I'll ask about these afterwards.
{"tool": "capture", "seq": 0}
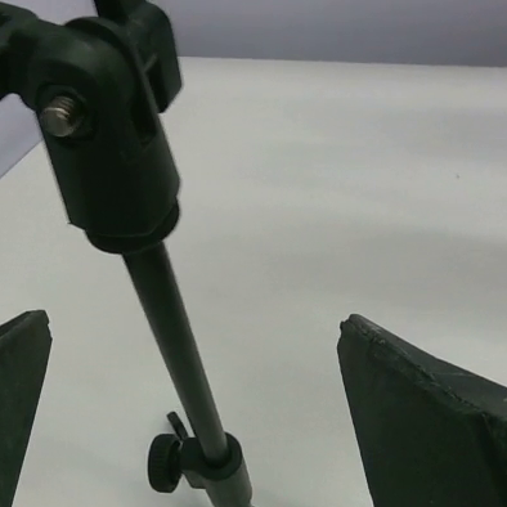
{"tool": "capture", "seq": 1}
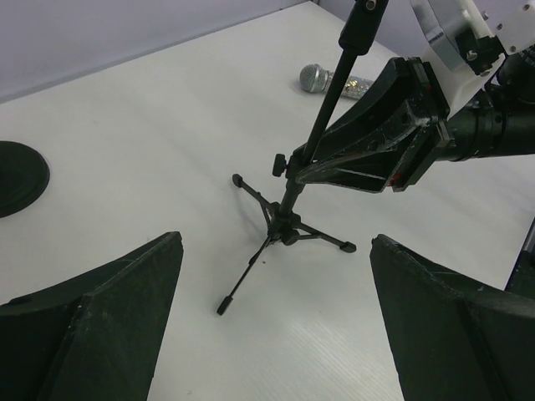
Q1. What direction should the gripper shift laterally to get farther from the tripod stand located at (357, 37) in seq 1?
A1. left

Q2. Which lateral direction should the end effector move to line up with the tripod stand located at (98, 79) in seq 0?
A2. left

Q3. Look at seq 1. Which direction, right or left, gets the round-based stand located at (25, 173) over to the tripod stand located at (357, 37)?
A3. right

